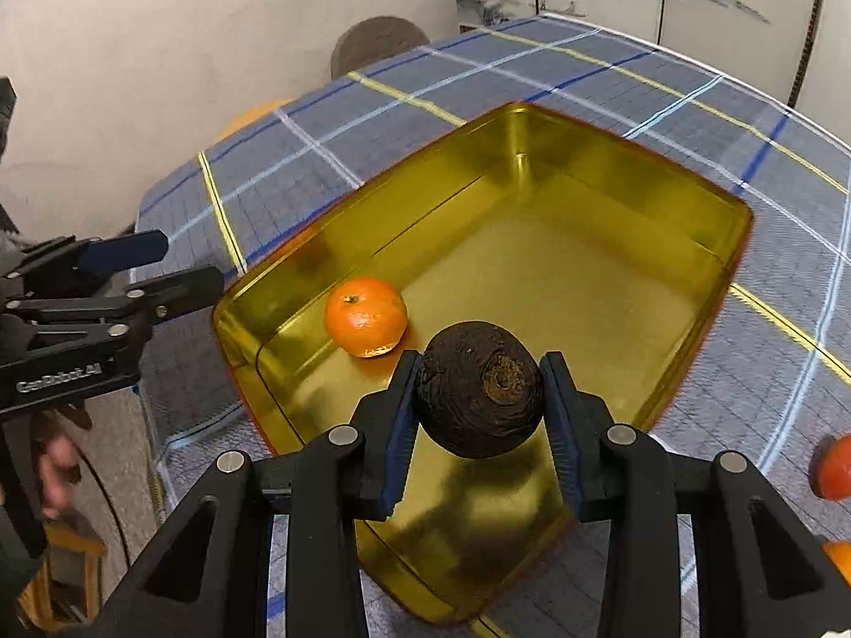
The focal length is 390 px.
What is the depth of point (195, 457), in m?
0.146
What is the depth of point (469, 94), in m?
0.365
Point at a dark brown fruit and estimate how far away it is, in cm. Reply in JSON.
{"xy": [478, 392], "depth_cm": 9.6}
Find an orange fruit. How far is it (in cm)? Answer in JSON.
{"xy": [364, 313], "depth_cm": 16.8}
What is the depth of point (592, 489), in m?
0.063
